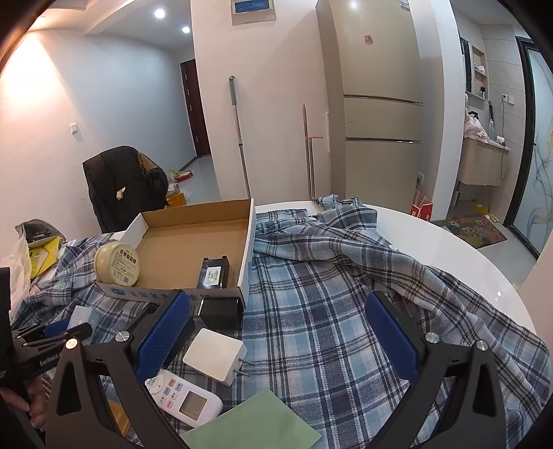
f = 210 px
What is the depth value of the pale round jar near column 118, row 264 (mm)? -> Measured from the camera, the pale round jar near column 118, row 264 is 235mm away.
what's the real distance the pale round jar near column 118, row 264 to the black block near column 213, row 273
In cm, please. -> As the crow flies, the pale round jar near column 118, row 264 to the black block near column 213, row 273 is 14.4cm.
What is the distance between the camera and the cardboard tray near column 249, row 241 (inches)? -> Looking through the camera, the cardboard tray near column 249, row 241 is about 10.6in away.
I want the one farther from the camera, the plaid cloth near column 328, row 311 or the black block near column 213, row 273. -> Ranking the plaid cloth near column 328, row 311 and the black block near column 213, row 273 by depth, the farther comes out as the black block.
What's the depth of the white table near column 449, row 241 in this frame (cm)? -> Relative to the camera, the white table near column 449, row 241 sits at a depth of 27.8cm.
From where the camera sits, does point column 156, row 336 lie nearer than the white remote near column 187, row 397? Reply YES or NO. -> YES.
